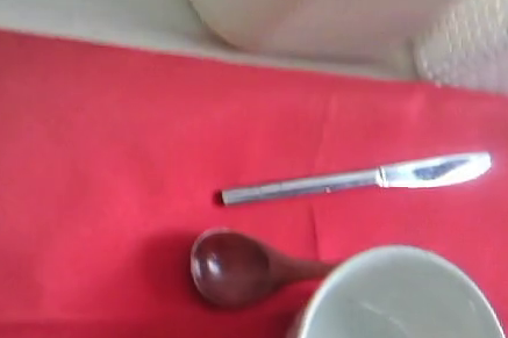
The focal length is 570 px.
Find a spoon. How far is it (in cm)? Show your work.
Position in the image: (230, 268)
Edges: (250, 305), (268, 245)
Size in the image = √((268 − 250)² + (305 − 245)²) = 63 px
Physical size ≈ 3.5 cm
Distance from the camera = focal length × physical size / size in the image = 570 × 3.5 / 63 = 31.7 cm
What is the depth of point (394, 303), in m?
0.307
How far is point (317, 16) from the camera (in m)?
0.302
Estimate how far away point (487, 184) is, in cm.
39.1
